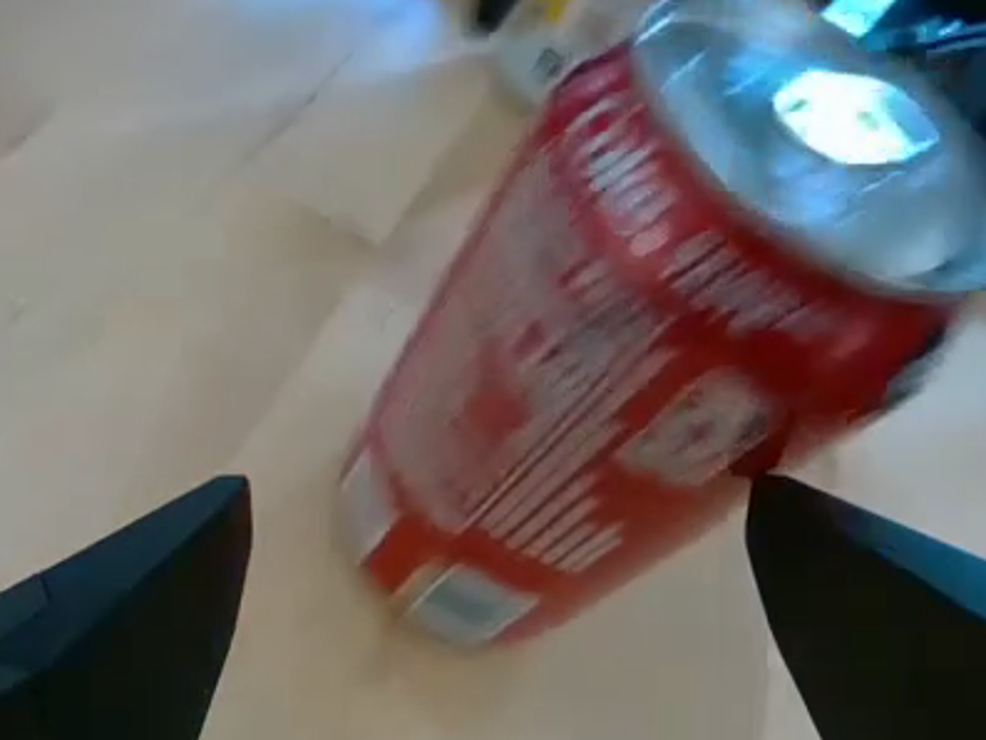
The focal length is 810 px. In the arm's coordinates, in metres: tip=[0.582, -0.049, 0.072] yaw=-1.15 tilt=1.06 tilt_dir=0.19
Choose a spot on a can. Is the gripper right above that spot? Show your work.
Can: at (634, 338)
Spot straight below the gripper: (335, 667)
Gap right in the picture ≈ 0.006 m
Gap up in the picture ≈ 0.011 m
Picture right, in the arm's axes = (cos(yaw), sin(yaw)) = (cos(-1.15), sin(-1.15)) = (0.408, -0.913)
Picture up, in the arm's axes = (-sin(yaw), cos(yaw)) = (0.913, 0.408)
Move = gap right × picture right + gap up × picture up = 0.006 × (0.408, -0.913) + 0.011 × (0.913, 0.408) = (0.012, -0.001) m
Goal = tip + move = (0.582, -0.049) + (0.012, -0.001) = (0.594, -0.050) m
Distance to move = √(0.012² + (-0.001)²) = 0.012 m
Lined up (within 0.02 m)? 0.012 < 0.02, so yes
